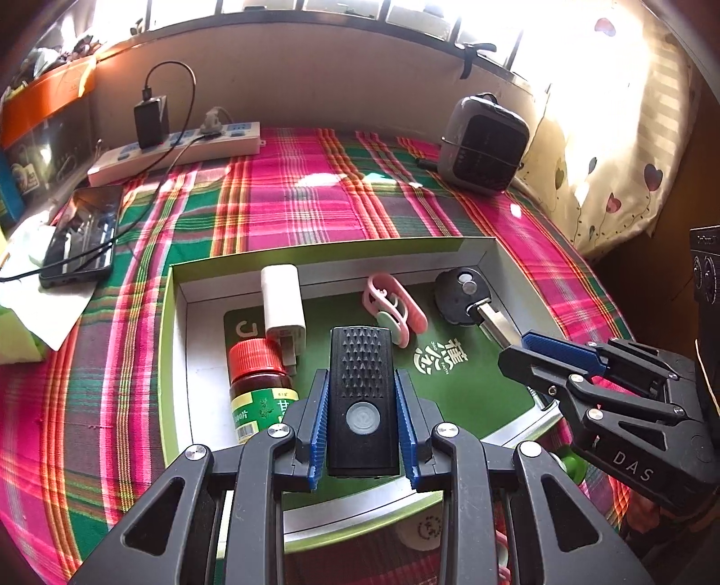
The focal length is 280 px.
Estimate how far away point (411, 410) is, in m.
0.089
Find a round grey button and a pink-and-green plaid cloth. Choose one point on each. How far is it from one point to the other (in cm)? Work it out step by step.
Round grey button: at (363, 419), depth ≈ 10.2 cm
Pink-and-green plaid cloth: at (293, 198), depth ≈ 24.2 cm
Gap across the image ≈ 15.9 cm
Depth gap = 24.2 − 10.2 = 14.0 cm
Distance = √(gap across the image² + depth gap²) = √(15.9² + 14.0²) = 21.2 cm
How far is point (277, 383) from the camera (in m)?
0.113
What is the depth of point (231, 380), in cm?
11.3
